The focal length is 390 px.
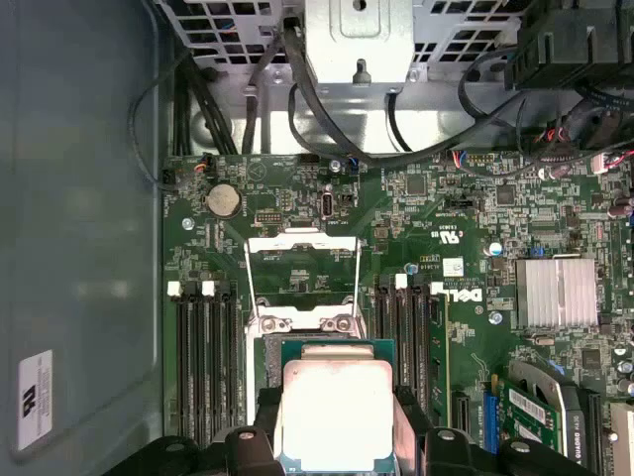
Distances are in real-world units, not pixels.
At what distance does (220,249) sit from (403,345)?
130mm

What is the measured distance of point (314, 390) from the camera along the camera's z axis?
0.148m

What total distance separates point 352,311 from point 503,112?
0.167m

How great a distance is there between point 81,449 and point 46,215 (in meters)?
0.103

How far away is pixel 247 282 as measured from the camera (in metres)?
0.249

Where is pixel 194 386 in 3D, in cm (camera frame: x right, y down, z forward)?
(-7.5, 9.0, 24.5)

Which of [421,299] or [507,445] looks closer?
[507,445]

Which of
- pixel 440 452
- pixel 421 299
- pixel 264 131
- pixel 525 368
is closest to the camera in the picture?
pixel 440 452

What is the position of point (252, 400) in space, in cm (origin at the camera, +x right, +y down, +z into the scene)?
(-3.9, 9.8, 24.4)

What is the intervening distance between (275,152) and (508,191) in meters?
0.154

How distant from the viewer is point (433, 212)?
25.3 centimetres

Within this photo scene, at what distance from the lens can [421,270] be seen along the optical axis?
252 millimetres

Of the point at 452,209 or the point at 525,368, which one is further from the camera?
the point at 452,209

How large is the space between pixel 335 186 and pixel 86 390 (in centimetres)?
17.3

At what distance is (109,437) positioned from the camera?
19.1 cm

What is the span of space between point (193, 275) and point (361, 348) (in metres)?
0.133

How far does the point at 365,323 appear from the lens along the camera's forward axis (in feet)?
0.807

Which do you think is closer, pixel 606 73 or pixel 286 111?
pixel 606 73

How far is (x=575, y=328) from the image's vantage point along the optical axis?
0.245 metres

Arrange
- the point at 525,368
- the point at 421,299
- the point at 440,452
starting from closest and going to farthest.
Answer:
the point at 440,452
the point at 525,368
the point at 421,299

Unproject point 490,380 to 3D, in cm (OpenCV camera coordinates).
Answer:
(11.2, 8.8, 24.8)

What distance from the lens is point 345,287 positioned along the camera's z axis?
250mm

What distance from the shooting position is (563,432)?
18.1 centimetres
